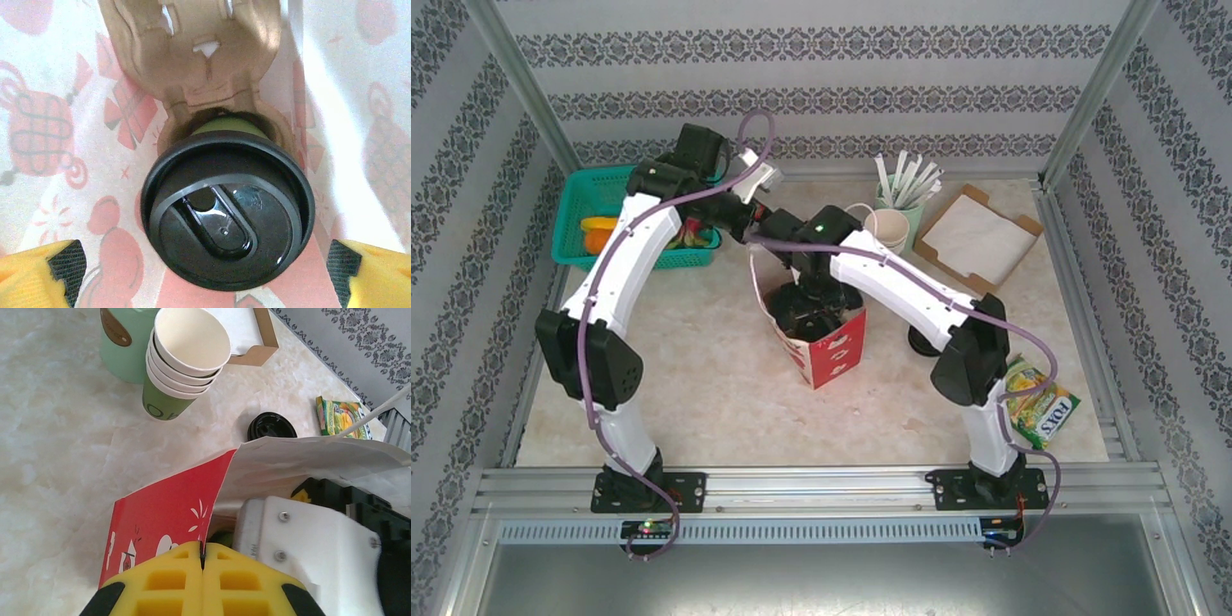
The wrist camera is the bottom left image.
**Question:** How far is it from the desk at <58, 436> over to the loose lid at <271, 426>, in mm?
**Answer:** 342 mm

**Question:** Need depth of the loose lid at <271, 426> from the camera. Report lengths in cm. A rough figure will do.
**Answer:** 46 cm

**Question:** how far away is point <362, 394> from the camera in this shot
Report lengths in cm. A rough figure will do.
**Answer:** 69 cm

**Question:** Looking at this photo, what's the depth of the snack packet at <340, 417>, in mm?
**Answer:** 527 mm

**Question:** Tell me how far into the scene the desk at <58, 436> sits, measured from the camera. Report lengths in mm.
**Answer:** 337 mm

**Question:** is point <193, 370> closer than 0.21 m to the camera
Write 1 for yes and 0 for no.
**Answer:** 0

